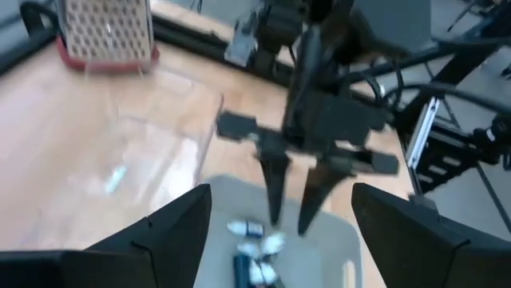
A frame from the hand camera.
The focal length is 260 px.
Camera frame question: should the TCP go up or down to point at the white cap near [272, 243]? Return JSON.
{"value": "down"}
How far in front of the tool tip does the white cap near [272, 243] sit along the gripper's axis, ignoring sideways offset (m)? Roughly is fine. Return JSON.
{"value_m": 0.18}
